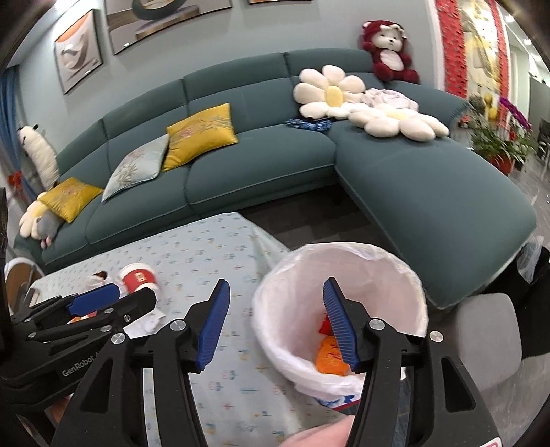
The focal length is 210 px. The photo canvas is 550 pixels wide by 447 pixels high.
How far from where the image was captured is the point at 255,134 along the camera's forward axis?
106.4 centimetres

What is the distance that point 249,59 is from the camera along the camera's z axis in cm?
109.7

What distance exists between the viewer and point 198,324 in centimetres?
8.1

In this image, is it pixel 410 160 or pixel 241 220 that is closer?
pixel 241 220

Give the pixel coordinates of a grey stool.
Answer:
(487, 340)

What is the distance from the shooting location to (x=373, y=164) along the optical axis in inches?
26.49

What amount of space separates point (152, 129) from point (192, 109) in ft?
1.027

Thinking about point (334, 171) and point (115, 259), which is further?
point (334, 171)

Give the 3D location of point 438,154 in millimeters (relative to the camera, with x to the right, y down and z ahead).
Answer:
(629, -299, 611)

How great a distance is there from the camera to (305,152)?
884 millimetres

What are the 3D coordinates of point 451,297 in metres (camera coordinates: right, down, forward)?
(0.417, 0.159, 0.362)

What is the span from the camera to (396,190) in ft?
1.825

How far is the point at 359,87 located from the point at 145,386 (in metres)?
1.718

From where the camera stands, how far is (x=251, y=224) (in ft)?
1.683

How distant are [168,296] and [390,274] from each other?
0.424 meters

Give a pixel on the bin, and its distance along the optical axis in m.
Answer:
(344, 272), 0.398 m

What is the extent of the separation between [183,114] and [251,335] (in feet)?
4.631

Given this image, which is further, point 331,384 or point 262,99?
point 262,99

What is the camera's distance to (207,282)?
1.280 ft
